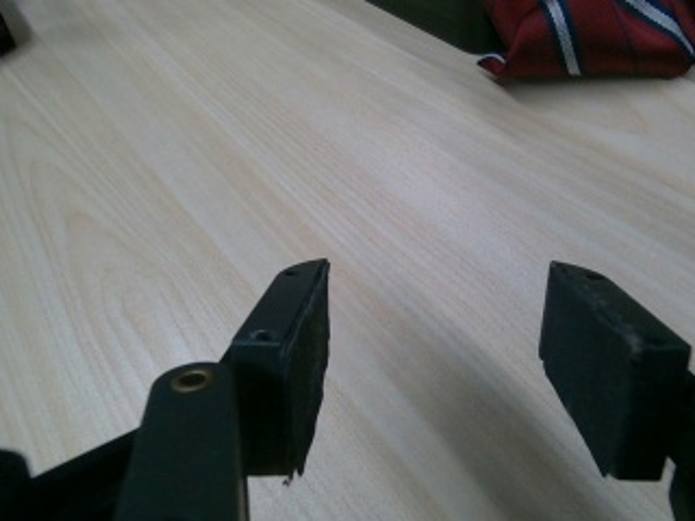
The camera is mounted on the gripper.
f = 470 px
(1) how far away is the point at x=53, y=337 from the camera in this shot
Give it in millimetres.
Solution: 179 millimetres
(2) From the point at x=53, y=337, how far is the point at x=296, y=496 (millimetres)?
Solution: 109 millimetres
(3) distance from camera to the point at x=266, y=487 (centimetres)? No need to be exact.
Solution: 13 centimetres
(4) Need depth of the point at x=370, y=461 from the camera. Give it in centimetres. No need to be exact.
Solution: 13 centimetres
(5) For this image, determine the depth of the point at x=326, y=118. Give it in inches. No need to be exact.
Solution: 8 inches
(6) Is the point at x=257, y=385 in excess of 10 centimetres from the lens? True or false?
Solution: False
